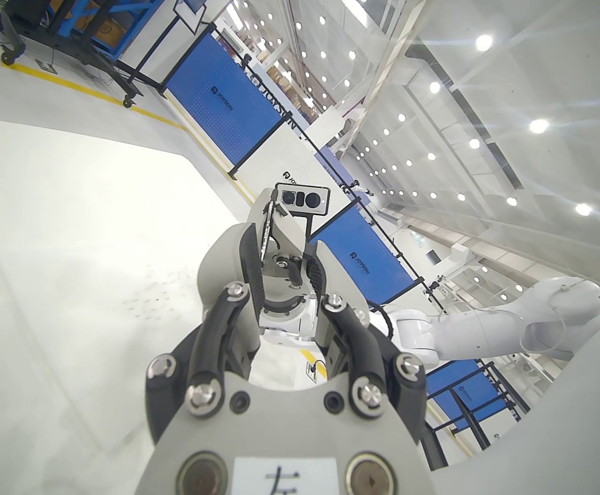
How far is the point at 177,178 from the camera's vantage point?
535 mm

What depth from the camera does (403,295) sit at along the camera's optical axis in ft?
10.99

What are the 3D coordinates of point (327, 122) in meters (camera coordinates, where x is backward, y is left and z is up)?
(-5.907, -0.973, 3.357)

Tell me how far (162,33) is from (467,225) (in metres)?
7.72

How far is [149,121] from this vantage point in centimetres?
218.2

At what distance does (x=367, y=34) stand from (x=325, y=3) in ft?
3.92

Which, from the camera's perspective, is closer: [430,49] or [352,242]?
[352,242]

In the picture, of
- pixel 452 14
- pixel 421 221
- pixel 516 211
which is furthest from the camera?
pixel 421 221

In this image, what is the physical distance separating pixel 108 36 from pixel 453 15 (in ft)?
16.45

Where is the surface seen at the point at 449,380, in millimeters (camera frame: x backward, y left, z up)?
(-3587, -2646, -2222)

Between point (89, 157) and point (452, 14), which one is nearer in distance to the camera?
point (89, 157)

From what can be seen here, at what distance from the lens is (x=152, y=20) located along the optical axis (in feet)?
7.00

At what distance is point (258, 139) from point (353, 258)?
7.010 ft

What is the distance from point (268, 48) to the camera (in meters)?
5.89

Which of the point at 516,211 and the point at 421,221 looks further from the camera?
the point at 421,221

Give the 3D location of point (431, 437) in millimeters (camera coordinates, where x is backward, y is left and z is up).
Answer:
(-1688, -1126, -1527)

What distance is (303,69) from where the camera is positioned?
6.26 meters

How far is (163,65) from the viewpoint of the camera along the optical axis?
2.71 meters

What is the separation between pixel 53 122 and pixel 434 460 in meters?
3.27

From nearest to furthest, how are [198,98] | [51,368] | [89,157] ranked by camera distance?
[51,368] → [89,157] → [198,98]

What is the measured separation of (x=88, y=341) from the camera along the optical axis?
0.21 meters

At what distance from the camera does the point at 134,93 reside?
78.78 inches

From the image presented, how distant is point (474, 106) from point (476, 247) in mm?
3417
